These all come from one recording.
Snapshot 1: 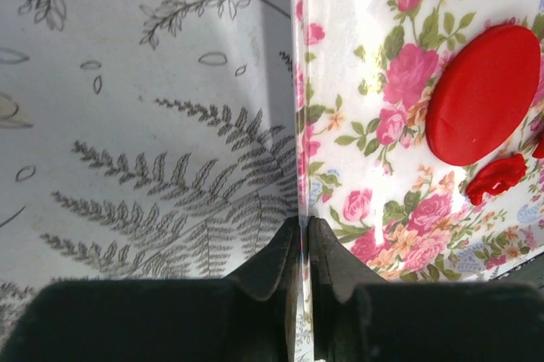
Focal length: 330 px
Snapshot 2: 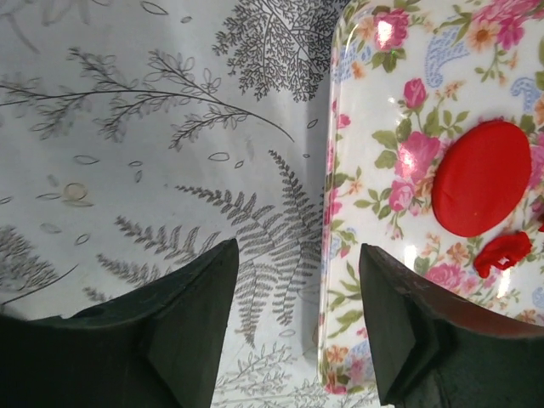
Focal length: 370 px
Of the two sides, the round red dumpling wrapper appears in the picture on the right.
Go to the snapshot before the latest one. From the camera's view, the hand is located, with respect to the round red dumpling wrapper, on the left.
